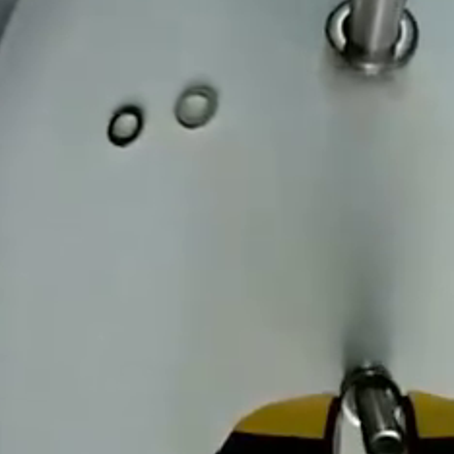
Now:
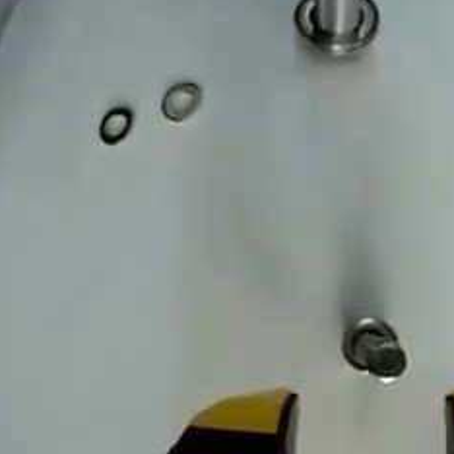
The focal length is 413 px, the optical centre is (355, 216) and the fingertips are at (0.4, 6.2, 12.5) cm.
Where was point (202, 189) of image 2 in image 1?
[213, 206]
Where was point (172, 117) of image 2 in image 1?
[186, 123]
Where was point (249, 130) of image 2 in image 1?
[267, 148]
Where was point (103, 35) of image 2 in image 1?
[119, 23]
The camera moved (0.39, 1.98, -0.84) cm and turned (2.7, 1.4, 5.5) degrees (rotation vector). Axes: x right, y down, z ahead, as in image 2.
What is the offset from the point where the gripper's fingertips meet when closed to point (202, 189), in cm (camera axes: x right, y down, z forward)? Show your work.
In image 1: (213, 206)
Lens distortion: small
Without the rotation = (213, 206) rotated by (-2.7, -1.4, -5.5) degrees = (202, 240)
Parallax in y = 240 - 189 = 51 px
Pixels from centre = 240 - 216 = 24 px
Depth = (focal length * move down - pixels from centre * move ahead) / parallax = (413 * 1.98 - 24 * (-0.84)) / 51 = (817.74 - (-20.16)) / 51 = 837.9 / 51 = 16.4 cm
Right of the camera ~ -6.4 cm
Down from the camera ~ -1.1 cm
Offset = (right, down, depth) - fingertips = (-6.4, -1.1, 16.4) - (0.4, 6.2, 12.5) = (-6.8, -7.3, 3.9) cm
Between the fingers? no
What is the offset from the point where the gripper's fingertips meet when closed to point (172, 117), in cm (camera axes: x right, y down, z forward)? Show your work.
In image 1: (186, 123)
Lens distortion: too large to triangulate
Depth by eye ~ 16.6 cm
Right of the camera ~ -8.1 cm
Down from the camera ~ -4.3 cm
Offset = (right, down, depth) - fingertips = (-8.1, -4.3, 16.6) - (0.4, 6.2, 12.5) = (-8.5, -10.5, 4.1) cm
Between the fingers? no
